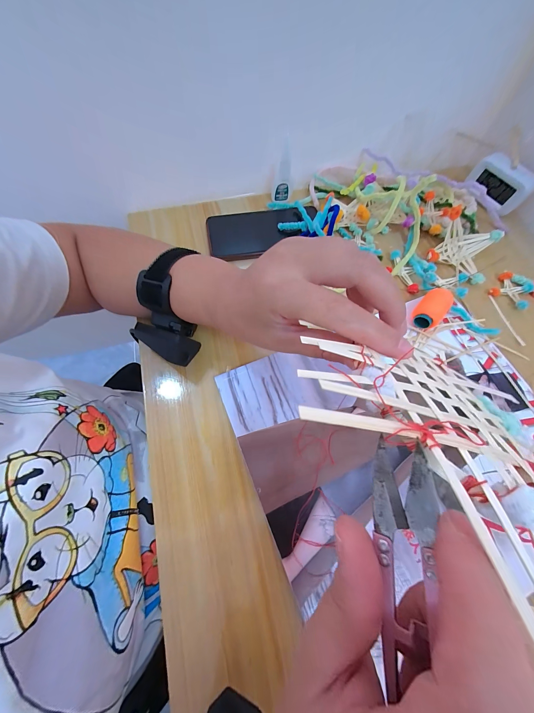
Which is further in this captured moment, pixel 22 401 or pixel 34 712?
pixel 22 401

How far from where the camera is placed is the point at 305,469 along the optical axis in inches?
9.56

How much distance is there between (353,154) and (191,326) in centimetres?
39.8

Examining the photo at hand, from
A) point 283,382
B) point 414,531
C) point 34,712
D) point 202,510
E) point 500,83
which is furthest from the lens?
point 500,83

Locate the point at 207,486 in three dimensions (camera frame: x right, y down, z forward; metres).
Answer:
(-0.058, 0.125, 0.236)

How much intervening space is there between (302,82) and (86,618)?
1.428 ft

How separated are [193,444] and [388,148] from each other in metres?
0.539

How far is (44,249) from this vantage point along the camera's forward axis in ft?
0.735

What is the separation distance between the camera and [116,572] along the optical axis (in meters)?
0.180

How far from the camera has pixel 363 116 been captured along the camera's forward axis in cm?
32.5

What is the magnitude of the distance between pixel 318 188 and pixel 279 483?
0.427 metres

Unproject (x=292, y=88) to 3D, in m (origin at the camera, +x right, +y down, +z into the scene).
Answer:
(0.022, -0.237, 0.217)

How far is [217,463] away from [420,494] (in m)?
0.195

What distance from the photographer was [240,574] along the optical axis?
0.700 ft

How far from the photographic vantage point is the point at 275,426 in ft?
0.839

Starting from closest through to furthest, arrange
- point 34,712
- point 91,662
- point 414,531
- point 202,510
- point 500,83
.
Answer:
point 414,531 < point 34,712 < point 91,662 < point 202,510 < point 500,83

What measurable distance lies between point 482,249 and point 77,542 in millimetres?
550

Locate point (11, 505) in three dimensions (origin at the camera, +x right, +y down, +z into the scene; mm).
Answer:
(-144, 84, 138)

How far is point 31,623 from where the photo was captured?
0.132m

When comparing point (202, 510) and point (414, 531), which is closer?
point (414, 531)

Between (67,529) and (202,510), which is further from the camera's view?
(202,510)

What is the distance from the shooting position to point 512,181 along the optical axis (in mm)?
358

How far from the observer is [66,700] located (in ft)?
0.436
